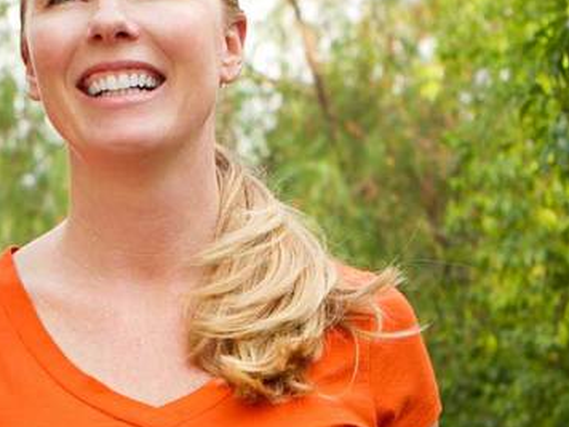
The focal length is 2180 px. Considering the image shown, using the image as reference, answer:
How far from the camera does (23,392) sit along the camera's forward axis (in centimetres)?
247

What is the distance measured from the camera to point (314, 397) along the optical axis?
99.5 inches

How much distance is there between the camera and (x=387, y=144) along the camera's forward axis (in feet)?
54.6

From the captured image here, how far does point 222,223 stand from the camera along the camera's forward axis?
8.84ft

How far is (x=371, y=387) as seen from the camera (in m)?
2.59

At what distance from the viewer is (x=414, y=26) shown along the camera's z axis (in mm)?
17363

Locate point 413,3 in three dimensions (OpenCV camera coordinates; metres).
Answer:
(1.02, -1.66, 17.45)

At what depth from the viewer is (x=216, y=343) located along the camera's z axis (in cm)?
253

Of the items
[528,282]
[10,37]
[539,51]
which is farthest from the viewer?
[10,37]

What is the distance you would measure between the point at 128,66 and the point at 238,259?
0.28 m

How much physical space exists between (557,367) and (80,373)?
9666 mm

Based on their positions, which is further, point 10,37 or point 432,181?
point 10,37

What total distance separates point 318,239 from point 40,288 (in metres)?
0.37

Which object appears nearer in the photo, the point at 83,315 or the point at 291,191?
the point at 83,315

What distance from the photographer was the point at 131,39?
2.53m

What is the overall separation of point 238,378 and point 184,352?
104 mm

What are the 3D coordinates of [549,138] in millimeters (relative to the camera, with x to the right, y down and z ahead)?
(965, -274, 8043)

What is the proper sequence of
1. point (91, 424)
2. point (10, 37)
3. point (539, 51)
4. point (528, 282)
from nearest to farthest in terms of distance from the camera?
point (91, 424), point (539, 51), point (528, 282), point (10, 37)

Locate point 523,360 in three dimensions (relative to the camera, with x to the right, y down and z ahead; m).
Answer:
(1.35, 0.83, 12.42)

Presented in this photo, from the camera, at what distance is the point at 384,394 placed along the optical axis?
2.60 meters

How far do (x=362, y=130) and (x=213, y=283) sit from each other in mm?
14334

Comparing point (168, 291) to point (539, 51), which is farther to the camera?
point (539, 51)

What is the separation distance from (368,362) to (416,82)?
551 inches
